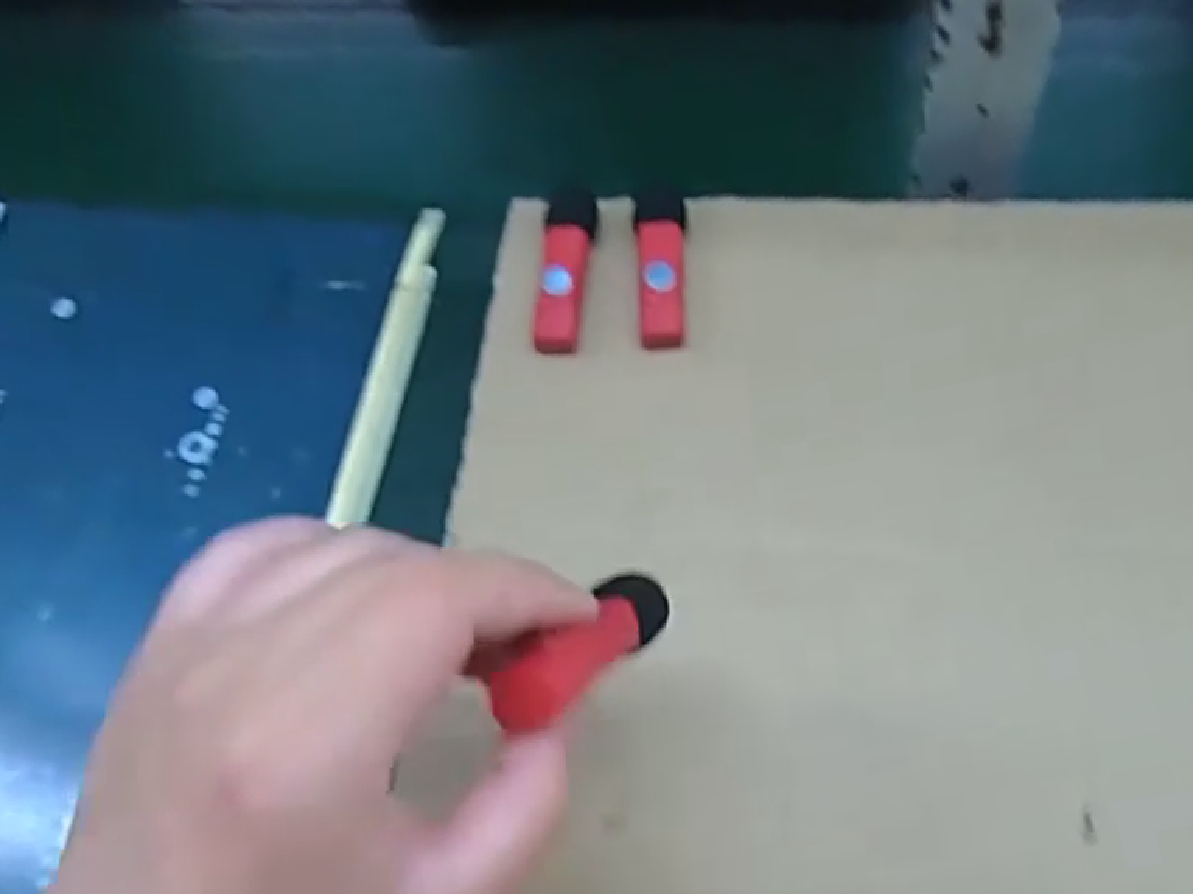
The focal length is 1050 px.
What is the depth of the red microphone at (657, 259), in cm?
37.0
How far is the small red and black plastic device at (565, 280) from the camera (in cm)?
37.2
